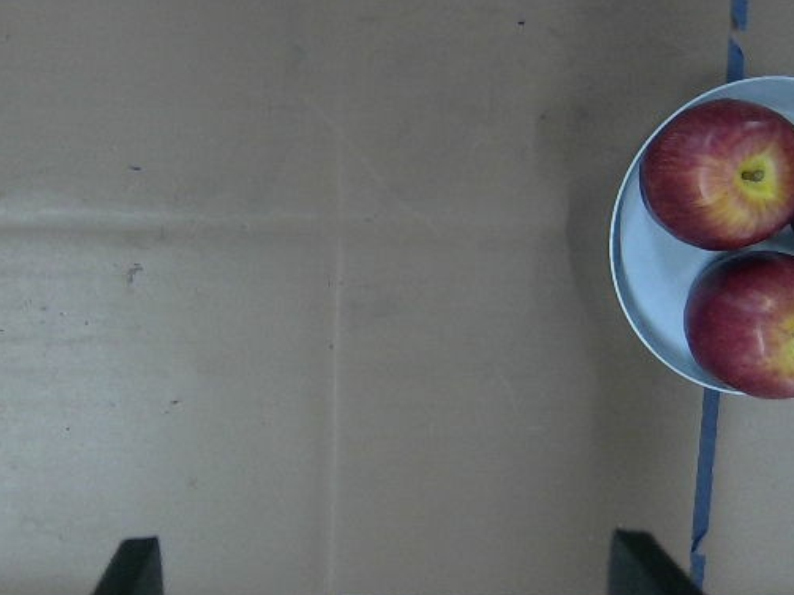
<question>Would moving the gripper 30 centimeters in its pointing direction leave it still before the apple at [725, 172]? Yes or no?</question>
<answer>no</answer>
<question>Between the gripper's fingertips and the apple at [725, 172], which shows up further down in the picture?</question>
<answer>the gripper's fingertips</answer>
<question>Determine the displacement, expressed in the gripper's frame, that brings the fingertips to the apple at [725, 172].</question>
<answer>right: 18.4 centimeters, up: 9.1 centimeters and forward: 21.3 centimeters</answer>
